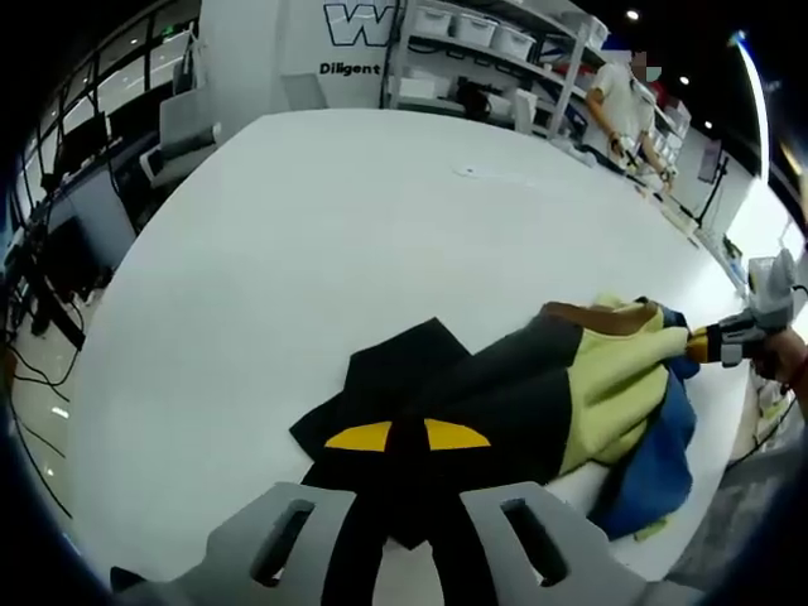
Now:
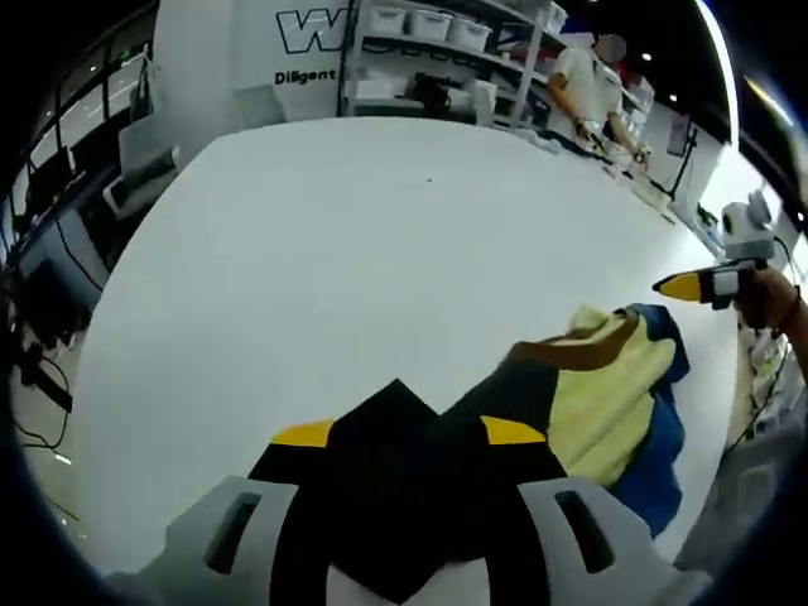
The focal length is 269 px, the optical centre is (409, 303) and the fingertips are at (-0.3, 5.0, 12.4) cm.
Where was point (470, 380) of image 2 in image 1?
[500, 332]
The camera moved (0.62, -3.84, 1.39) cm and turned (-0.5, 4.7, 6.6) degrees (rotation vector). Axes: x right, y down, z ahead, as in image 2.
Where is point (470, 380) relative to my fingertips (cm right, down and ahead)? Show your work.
In image 1: (500, 332)
Lens distortion: small
Corrected for the turn = (500, 332) rotated by (0.5, -4.7, -6.6) degrees = (479, 320)
Parallax in y = 320 - 380 = -60 px
Pixels from centre = 320 - 303 = 17 px
Depth = (focal length * move down - pixels from centre * move ahead) / parallax = (269 * (-3.84) - 17 * 1.39) / (-60) = (-1032.96 - 23.63) / (-60) = -1056.59 / (-60) = 17.6 cm
Right of the camera ≈ 4.1 cm
Down from the camera ≈ 5.3 cm
From the fingertips = (right, down, depth) - fingertips = (4.1, 5.3, 17.6) - (-0.3, 5.0, 12.4) = (4.4, 0.3, 5.2) cm
Would closing now pinch that exact spot? no
